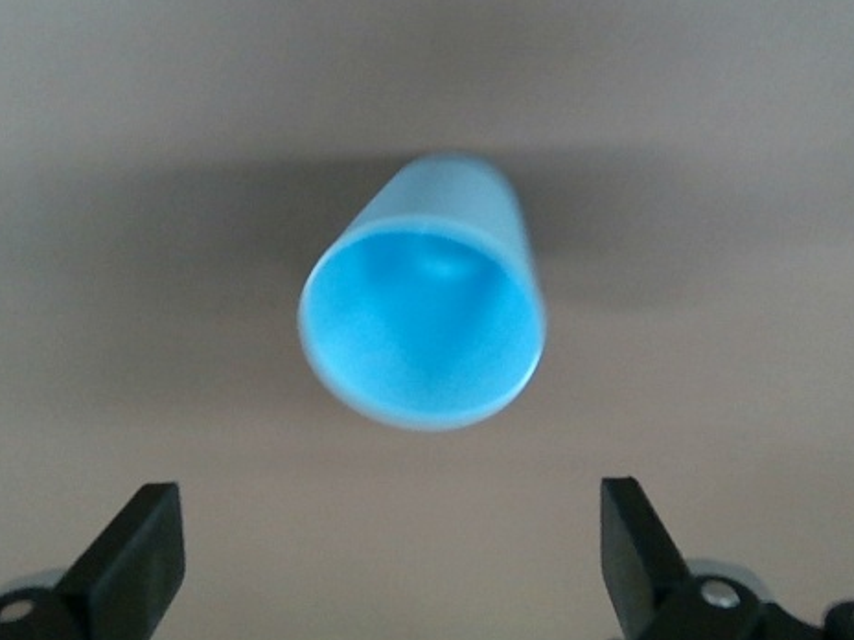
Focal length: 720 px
Depth aside, aligning with the cup needs a move of 0 cm to the right and 1 cm up.
Moving straight along its axis, the tool tip reaches the level of the cup after 12 cm.
